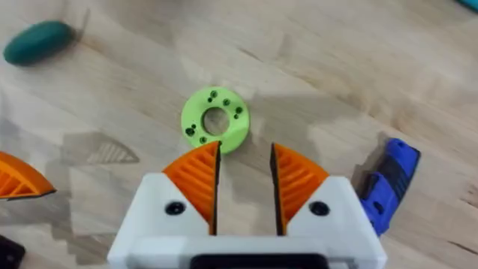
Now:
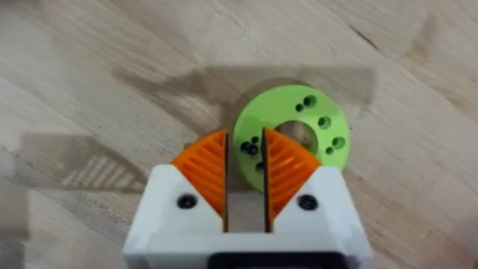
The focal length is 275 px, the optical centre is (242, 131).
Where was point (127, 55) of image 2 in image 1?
[115, 83]
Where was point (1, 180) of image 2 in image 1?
[54, 164]
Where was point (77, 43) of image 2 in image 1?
[87, 81]
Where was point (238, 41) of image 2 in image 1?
[175, 66]
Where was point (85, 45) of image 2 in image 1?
[91, 81]
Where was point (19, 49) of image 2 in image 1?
[57, 89]
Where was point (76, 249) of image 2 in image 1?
[99, 200]
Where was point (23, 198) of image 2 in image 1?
[67, 173]
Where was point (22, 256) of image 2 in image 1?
[70, 208]
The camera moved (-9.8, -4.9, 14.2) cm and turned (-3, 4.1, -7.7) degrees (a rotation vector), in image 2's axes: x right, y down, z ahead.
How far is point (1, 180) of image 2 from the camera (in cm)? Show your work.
Match in image 1: (54, 164)
Lens distortion: small
With the camera's turn undone = (54, 164) rotated by (3, -4.1, 7.7) degrees = (22, 123)
Shift in y = 123 - 180 = -57 px
Pixels from centre = 123 - 131 = -8 px
Depth = (focal length * move down - pixels from centre * move ahead) / shift = (275 * (-4.9) - (-8) * 14.2) / (-57) = (-1347.5 - (-113.6)) / (-57) = -1233.9 / (-57) = 21.6 cm
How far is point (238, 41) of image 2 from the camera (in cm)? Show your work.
Match in image 1: (175, 66)
Lens distortion: small
With the camera's turn undone = (175, 66) rotated by (3, -4.1, 7.7) degrees = (163, 39)
Shift in x = 163 - 238 = -75 px
Pixels from centre = 163 - 242 = -79 px
Depth = (focal length * move right - pixels from centre * move ahead) / shift = (275 * (-9.8) - (-79) * 14.2) / (-75) = (-2695 - (-1121.8)) / (-75) = -1573.2 / (-75) = 21.0 cm
